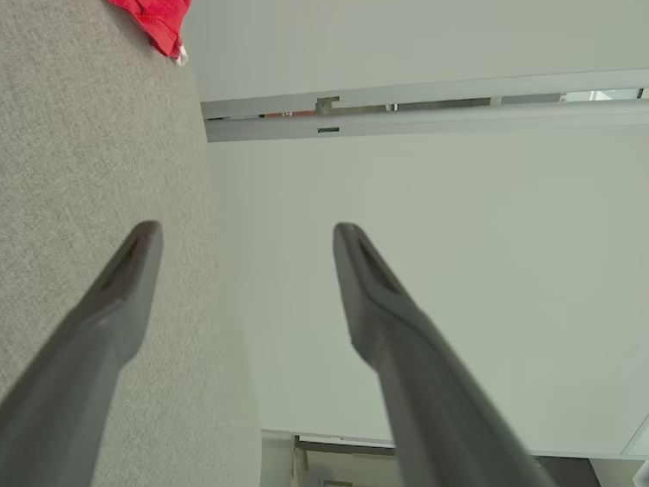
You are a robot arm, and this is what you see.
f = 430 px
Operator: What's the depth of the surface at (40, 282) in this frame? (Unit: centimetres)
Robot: roughly 14.9 centimetres
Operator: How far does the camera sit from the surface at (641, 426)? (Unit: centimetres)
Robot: roughly 111.7 centimetres
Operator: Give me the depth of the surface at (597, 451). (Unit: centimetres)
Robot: roughly 116.5 centimetres
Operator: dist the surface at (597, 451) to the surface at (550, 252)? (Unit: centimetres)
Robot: roughly 62.9 centimetres
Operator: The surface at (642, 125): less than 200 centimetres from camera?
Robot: yes
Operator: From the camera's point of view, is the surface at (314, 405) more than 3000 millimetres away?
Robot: no
